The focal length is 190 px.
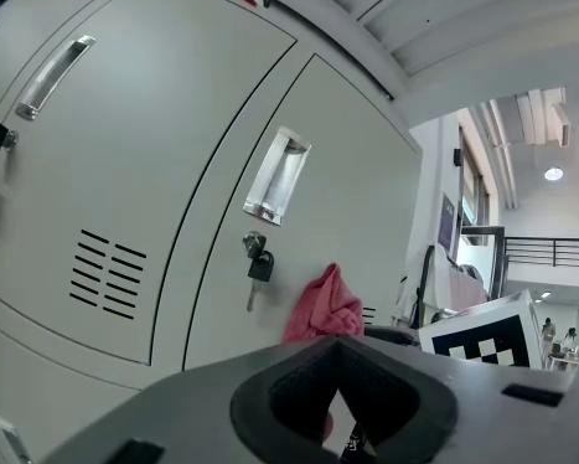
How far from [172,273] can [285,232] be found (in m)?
0.11

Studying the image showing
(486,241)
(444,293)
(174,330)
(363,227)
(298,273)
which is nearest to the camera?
(174,330)

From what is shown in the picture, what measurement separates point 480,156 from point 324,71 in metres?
4.44

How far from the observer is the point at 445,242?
1220 millimetres

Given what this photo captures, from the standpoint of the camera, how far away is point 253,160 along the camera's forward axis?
0.19 meters

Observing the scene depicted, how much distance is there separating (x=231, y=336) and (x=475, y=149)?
450.0cm

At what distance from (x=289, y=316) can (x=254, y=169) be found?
0.16 m

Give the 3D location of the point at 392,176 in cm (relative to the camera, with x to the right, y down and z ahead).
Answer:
(16.8, -9.6, 27.7)

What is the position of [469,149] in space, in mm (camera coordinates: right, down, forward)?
(3353, -1725, 2442)

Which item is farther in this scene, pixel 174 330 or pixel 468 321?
pixel 174 330

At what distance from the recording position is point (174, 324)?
15.3 cm

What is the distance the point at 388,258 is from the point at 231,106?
0.29 meters

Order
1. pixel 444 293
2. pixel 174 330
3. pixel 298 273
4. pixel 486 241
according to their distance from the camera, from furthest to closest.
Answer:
pixel 486 241 → pixel 444 293 → pixel 298 273 → pixel 174 330

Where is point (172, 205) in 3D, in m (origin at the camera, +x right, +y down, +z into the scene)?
(-0.102, -0.024, 0.158)

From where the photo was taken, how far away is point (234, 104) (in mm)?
179

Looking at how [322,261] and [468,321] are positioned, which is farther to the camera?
[322,261]

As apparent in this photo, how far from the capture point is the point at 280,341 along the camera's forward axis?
0.19 metres

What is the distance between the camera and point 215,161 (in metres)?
0.17

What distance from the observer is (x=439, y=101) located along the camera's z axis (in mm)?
750

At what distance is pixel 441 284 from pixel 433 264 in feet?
0.34

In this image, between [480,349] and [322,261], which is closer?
[480,349]

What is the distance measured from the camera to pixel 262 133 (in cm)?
19.1

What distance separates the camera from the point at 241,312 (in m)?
0.18
